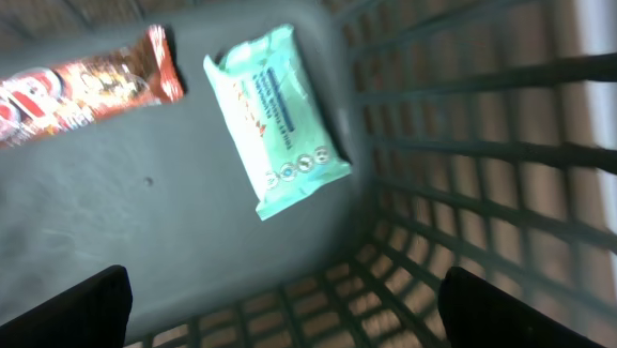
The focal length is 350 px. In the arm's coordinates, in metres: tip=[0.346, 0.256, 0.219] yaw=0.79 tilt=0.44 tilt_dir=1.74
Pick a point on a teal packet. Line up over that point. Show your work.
Teal packet: at (293, 163)
Spot straight below the gripper: (217, 180)
Error right in the image ≈ 0.055 m
Error up in the image ≈ 0.015 m
Image right, in the arm's axes = (cos(yaw), sin(yaw)) = (cos(0.79), sin(0.79)) = (0.704, 0.710)
Image up, in the arm's axes = (-sin(yaw), cos(yaw)) = (-0.710, 0.704)
Move = error right · image right + error up · image up = 0.055 · (0.704, 0.710) + 0.015 · (-0.710, 0.704) = (0.028, 0.050) m
New position = tip + move = (0.346, 0.256) + (0.028, 0.050) = (0.374, 0.306) m
Length of the move = √(0.028² + 0.050²) = 0.057 m
Lined up before moving (within 0.02 m)? 0.057 ≥ 0.02, so no
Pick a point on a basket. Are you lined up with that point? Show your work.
Basket: at (464, 59)
Spot straight below the gripper: (217, 180)
Error right in the image ≈ 0.114 m
Error up in the image ≈ 0.079 m
Image right, in the arm's axes = (cos(yaw), sin(yaw)) = (cos(0.79), sin(0.79)) = (0.704, 0.710)
Image up, in the arm's axes = (-sin(yaw), cos(yaw)) = (-0.710, 0.704)
Move = error right · image right + error up · image up = 0.114 · (0.704, 0.710) + 0.079 · (-0.710, 0.704) = (0.024, 0.137) m
New position = tip + move = (0.346, 0.256) + (0.024, 0.137) = (0.370, 0.393) m
Length of the move = √(0.024² + 0.137²) = 0.139 m
Lined up (within 0.02 m)? 0.139 ≥ 0.02, so no
